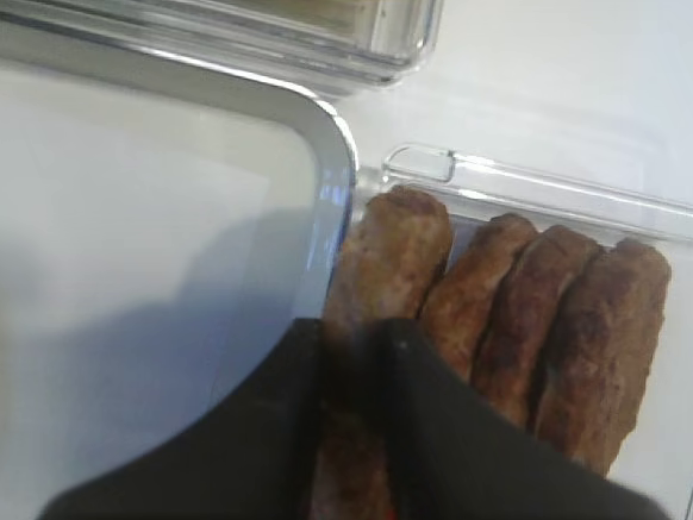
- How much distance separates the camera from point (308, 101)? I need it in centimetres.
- About 19.2 cm.
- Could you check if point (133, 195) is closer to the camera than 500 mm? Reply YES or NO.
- YES
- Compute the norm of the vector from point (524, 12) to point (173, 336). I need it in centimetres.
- roughly 18.0 cm
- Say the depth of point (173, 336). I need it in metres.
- Roughly 0.216 m from the viewpoint.
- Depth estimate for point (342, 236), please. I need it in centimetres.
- That's 21.0 cm.
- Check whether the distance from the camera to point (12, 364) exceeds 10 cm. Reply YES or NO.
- YES
